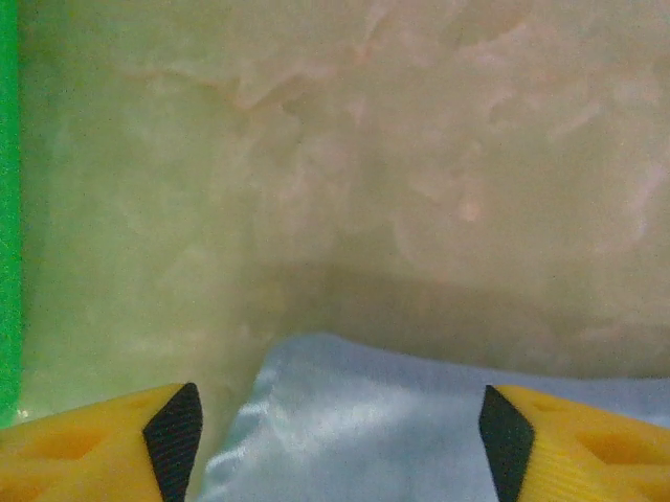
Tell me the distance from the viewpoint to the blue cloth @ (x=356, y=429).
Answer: around 13.9 cm
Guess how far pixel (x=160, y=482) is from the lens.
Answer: around 7.6 cm
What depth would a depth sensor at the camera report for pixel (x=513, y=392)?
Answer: around 8.3 cm
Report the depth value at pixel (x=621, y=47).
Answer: around 13.5 cm
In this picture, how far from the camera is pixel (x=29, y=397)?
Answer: around 16.5 cm
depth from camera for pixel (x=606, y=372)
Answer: around 15.9 cm
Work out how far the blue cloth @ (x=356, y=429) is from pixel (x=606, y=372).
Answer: around 10.1 cm
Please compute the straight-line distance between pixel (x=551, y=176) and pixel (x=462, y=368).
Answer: around 7.5 cm
